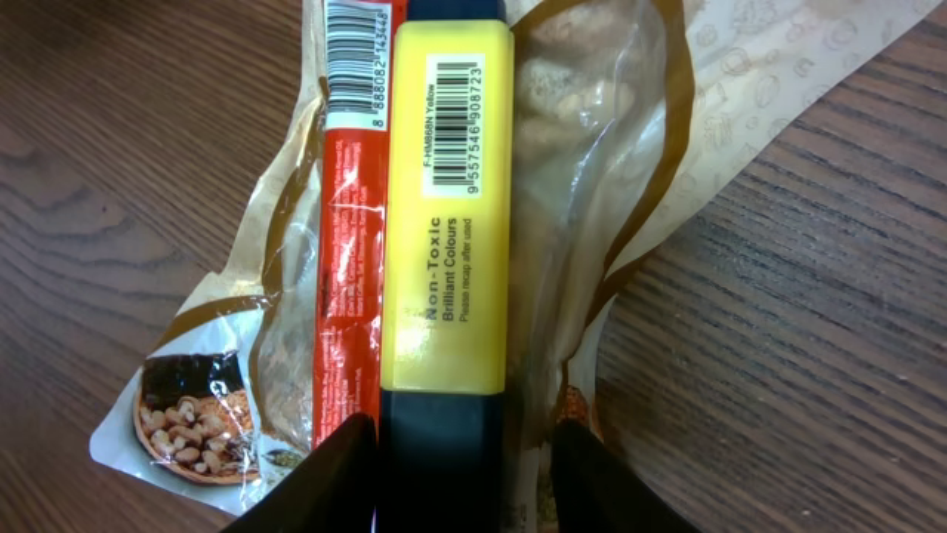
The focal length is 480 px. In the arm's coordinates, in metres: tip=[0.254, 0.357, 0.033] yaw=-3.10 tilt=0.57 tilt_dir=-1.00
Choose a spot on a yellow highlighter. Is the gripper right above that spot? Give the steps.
Yellow highlighter: pixel (449, 193)
Spot straight below the gripper: (468, 440)
Offset right in the picture: about -0.001 m
Offset up in the picture: about 0.048 m
Picture right, in the arm's axes = (cos(yaw), sin(yaw)) = (cos(-3.10), sin(-3.10)) = (-0.999, -0.042)
Picture up, in the arm's axes = (-sin(yaw), cos(yaw)) = (0.042, -0.999)
Move = offset right * picture right + offset up * picture up = -0.001 * (-0.999, -0.042) + 0.048 * (0.042, -0.999) = (0.003, -0.048) m
Goal = tip + move = (0.254, 0.357) + (0.003, -0.048) = (0.257, 0.309) m
Distance to move = sqrt(0.003^2 + (-0.048)^2) = 0.048 m
Lined up (within 0.02 m)? 0.048 >= 0.02, so no
